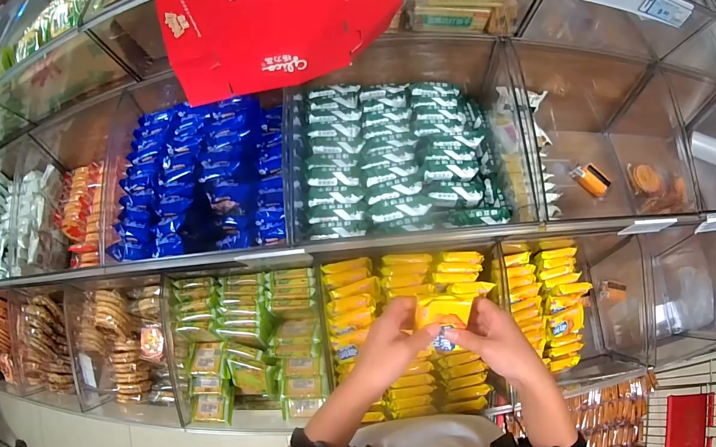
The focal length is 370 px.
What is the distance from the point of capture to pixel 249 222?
51.6 centimetres

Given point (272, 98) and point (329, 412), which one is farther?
point (272, 98)

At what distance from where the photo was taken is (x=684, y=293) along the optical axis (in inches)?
25.01

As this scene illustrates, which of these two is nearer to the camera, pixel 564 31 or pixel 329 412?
pixel 329 412

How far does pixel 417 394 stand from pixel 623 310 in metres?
0.559

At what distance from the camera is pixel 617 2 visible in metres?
0.323

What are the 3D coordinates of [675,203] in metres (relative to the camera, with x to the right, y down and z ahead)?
(0.584, -0.054, 0.505)

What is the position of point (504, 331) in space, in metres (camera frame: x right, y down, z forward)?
(0.148, 0.111, 0.348)

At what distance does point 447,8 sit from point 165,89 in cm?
48.2

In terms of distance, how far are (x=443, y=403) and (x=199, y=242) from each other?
45.3cm

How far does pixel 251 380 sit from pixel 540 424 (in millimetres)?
480

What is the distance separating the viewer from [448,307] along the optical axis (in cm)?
37.5

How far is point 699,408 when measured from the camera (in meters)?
0.553

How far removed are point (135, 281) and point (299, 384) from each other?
40.3 cm

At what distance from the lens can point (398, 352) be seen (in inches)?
13.73

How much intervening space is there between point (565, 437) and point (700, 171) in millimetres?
754

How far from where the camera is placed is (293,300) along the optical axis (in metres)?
0.605

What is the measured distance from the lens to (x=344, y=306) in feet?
1.885

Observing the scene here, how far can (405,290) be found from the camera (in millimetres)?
570

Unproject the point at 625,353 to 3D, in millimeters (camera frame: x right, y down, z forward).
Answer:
(602, 293, 646)
